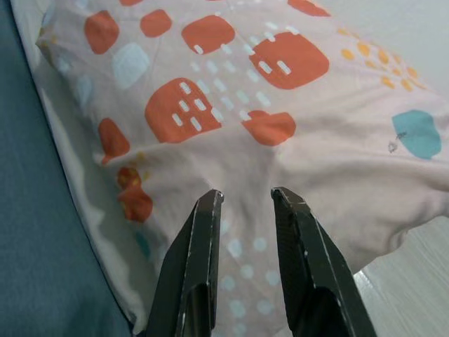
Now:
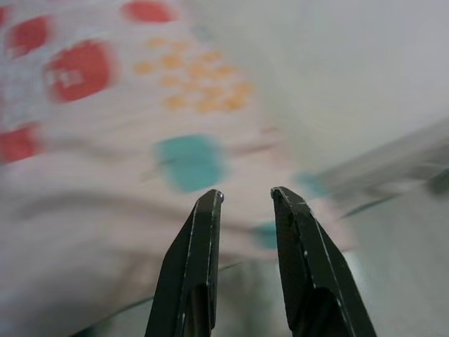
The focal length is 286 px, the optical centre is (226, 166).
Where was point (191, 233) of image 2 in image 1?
on the gripper
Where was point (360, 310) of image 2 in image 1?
on the gripper
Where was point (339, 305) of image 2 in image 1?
on the gripper
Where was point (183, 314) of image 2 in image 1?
on the gripper
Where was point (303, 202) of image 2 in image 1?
on the gripper
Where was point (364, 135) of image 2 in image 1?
out of view
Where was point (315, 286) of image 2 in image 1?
on the gripper
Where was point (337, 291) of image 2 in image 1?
on the gripper
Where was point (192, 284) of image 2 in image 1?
on the gripper
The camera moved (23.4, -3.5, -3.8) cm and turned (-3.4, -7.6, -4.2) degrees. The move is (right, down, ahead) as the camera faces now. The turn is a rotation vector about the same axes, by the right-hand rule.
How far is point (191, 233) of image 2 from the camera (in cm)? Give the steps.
Match in image 1: it moves with the camera, so can't triangulate
Depth by eye ≈ 8.3 cm
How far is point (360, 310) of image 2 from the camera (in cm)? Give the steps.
Match in image 1: it moves with the camera, so can't triangulate
Depth by eye ≈ 6.2 cm
